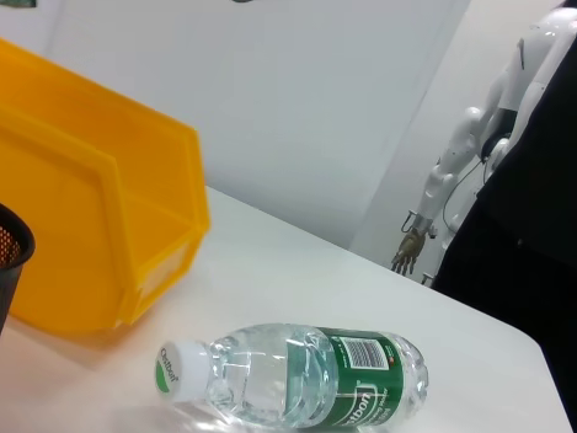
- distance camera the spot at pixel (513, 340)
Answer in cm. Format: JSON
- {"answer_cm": 76.4}
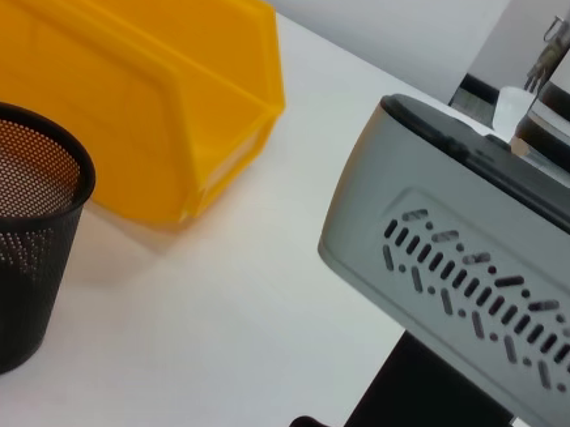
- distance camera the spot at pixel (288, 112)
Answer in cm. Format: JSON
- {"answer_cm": 68.7}
